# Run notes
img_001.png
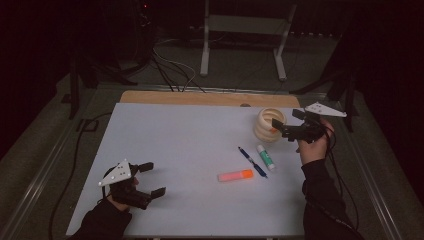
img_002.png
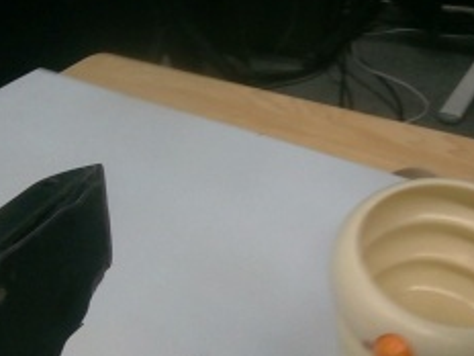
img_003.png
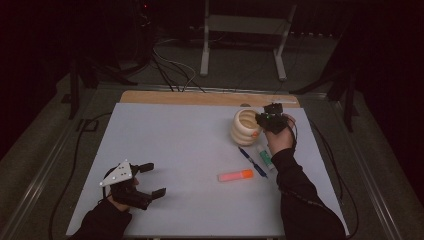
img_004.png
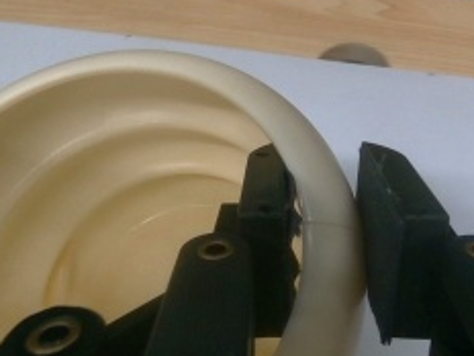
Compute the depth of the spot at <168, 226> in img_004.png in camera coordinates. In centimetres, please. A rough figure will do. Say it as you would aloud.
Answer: Seventeen centimetres
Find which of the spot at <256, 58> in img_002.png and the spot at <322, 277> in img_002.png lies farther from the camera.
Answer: The spot at <256, 58> in img_002.png
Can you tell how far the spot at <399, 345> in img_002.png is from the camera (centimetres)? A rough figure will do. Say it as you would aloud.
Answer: Sixteen centimetres
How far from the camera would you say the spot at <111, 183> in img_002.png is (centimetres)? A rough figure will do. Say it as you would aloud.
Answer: Forty-three centimetres
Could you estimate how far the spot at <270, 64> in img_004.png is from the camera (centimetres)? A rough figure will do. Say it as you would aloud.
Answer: Twenty-eight centimetres
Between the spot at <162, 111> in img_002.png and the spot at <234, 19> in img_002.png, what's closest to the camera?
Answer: The spot at <162, 111> in img_002.png
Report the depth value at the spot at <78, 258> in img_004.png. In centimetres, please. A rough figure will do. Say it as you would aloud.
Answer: Seventeen centimetres
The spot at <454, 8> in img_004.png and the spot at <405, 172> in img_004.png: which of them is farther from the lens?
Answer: The spot at <454, 8> in img_004.png
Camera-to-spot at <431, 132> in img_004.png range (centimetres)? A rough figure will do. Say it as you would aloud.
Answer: Twenty-three centimetres
